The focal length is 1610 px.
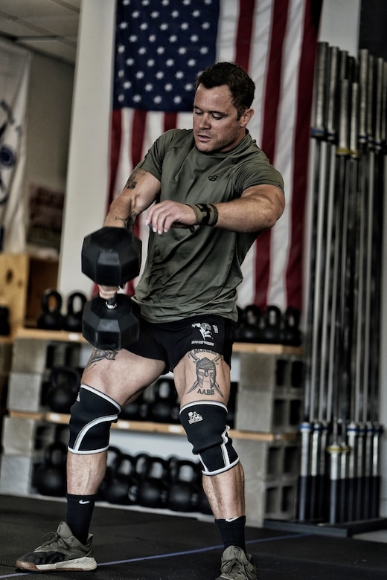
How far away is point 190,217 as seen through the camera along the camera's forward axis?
4121mm

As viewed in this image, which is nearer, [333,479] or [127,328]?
[127,328]

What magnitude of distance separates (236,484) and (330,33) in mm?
4881

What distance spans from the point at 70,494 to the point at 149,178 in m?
1.01

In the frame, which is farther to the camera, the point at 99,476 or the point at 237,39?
the point at 237,39

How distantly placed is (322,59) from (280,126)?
973mm

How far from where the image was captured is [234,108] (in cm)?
471

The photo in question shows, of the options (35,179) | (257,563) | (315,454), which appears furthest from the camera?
(35,179)

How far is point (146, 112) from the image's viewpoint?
9.41 m

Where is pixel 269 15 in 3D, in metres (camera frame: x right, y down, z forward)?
(0.42, -1.53, 8.97)

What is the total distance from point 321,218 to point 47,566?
4399mm

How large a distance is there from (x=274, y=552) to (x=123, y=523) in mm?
1238

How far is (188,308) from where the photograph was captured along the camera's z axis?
480cm

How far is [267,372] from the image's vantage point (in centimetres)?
806

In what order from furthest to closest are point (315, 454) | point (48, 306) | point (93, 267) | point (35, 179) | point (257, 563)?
point (35, 179)
point (48, 306)
point (315, 454)
point (257, 563)
point (93, 267)

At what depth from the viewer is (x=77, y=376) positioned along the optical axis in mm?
8782

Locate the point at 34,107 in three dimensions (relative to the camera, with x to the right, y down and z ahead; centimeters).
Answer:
(-138, -159, 1401)

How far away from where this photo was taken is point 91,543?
4.85 m

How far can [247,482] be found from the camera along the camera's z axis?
312 inches

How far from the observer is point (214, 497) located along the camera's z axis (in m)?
4.50

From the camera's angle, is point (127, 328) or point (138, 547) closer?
point (127, 328)

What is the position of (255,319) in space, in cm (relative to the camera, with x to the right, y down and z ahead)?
(32, 15, 839)

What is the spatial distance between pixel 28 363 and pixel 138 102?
5.46ft
